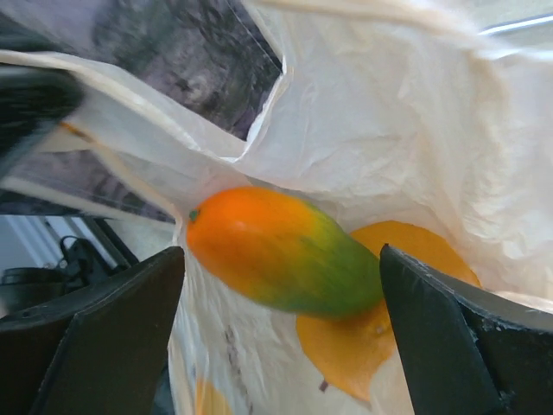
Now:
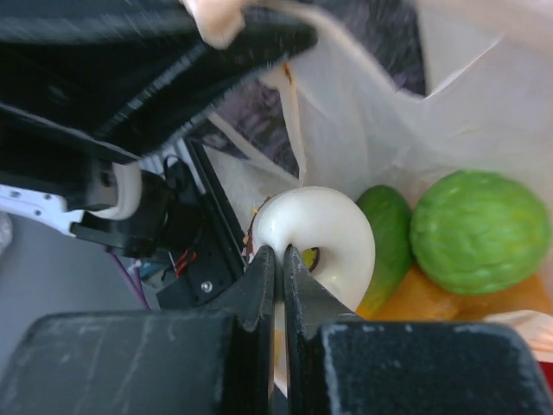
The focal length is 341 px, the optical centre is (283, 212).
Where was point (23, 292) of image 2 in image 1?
out of view
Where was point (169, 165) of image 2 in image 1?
[68, 247]
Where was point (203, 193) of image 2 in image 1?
[114, 266]
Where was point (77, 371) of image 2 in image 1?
on the gripper
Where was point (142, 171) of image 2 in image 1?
[19, 271]
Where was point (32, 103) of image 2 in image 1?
moved
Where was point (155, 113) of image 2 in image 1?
out of view
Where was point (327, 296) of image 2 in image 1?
on the gripper
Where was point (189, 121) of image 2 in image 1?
moved
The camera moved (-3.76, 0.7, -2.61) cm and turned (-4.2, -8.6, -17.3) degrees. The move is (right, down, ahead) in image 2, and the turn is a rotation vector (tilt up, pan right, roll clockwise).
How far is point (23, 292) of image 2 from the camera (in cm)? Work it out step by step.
Same point in image 1: out of view, so can't triangulate
Depth by eye ≈ 57.8 cm
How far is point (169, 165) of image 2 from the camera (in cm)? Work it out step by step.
Same point in image 1: (68, 247)
Lens distortion: small
Without the rotation = (68, 247) rotated by (4.2, 8.6, 17.3) degrees = (136, 167)
Parallax in x = 136 − 169 = -33 px
Pixels from centre = 136 − 283 = -147 px
Depth = (focal length × move right − pixels from centre × move ahead) / parallax = (341 × (-3.76) − (-147) × (-2.61)) / (-33) = (-1282.16 − 383.67) / (-33) = -1665.83 / (-33) = 50.5 cm
